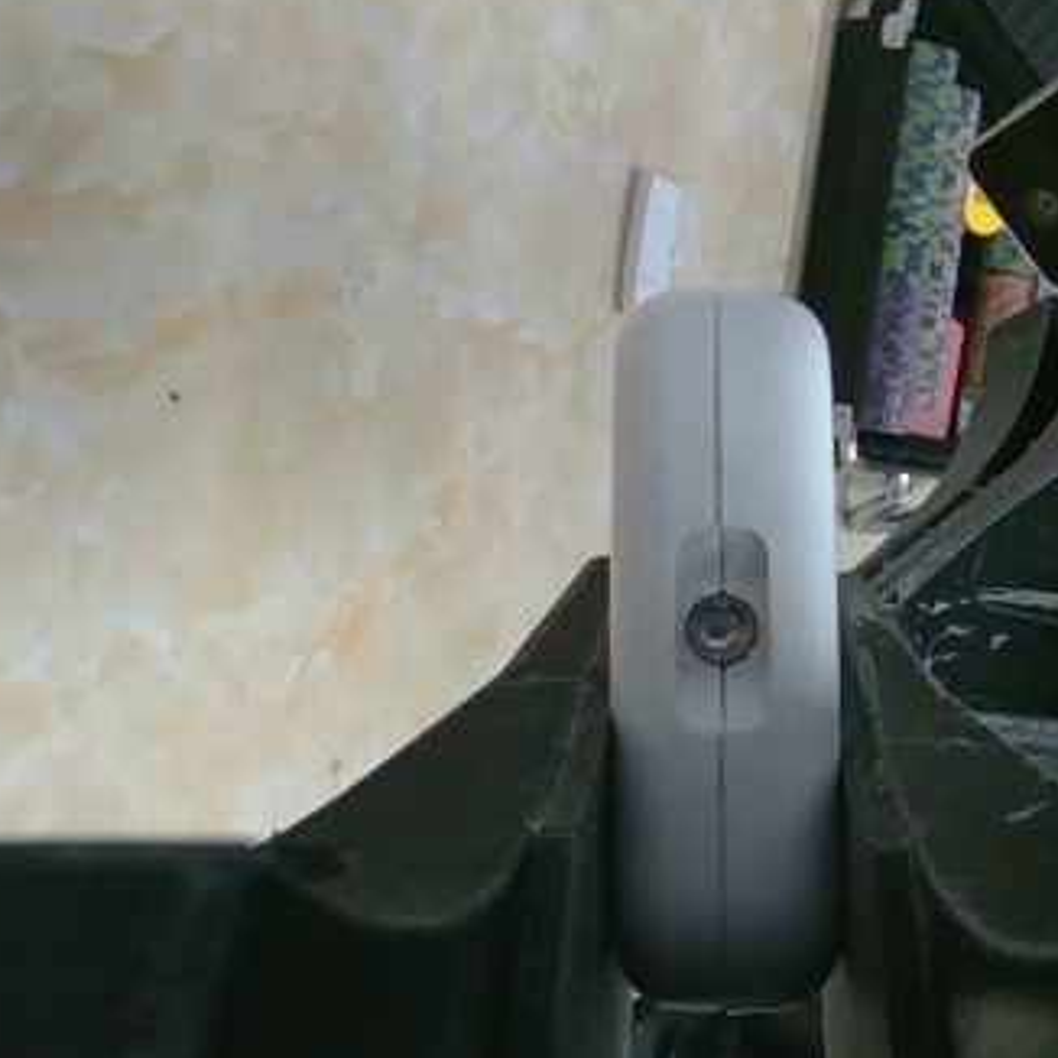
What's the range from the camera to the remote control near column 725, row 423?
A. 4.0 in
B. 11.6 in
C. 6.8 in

A. 4.0 in

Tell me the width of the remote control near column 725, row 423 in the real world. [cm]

1.6 cm

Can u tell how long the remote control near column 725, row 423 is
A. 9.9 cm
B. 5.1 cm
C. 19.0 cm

B. 5.1 cm

